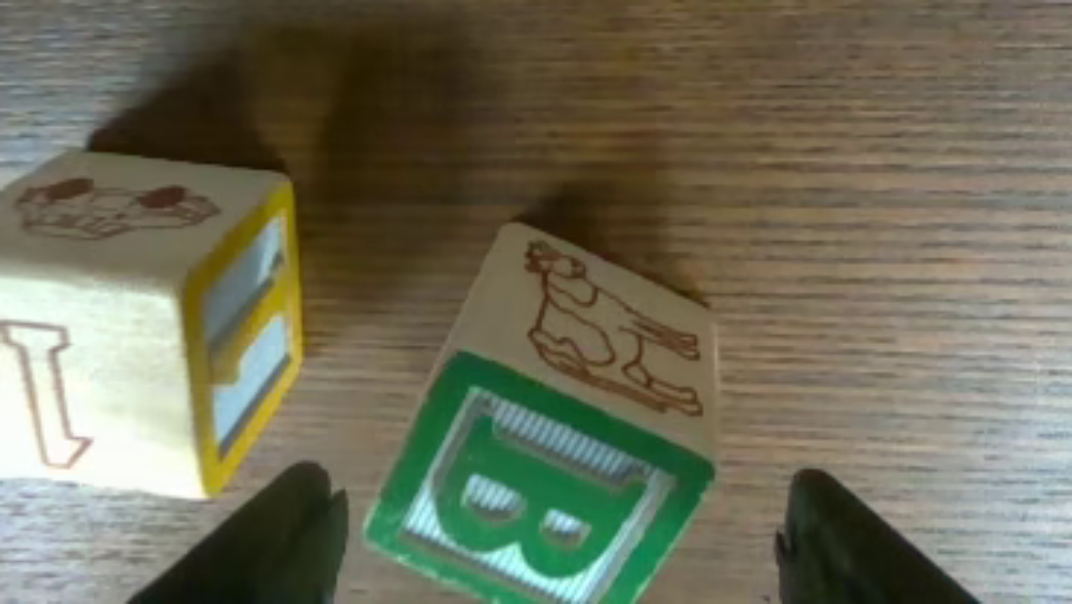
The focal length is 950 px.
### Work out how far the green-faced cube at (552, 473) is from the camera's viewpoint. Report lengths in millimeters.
96 millimeters.

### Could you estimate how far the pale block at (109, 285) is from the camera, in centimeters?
9.6 centimeters from the camera.

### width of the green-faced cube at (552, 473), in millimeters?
I'd put it at 30 millimeters.

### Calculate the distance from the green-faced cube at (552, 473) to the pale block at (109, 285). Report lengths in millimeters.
They're about 49 millimeters apart.

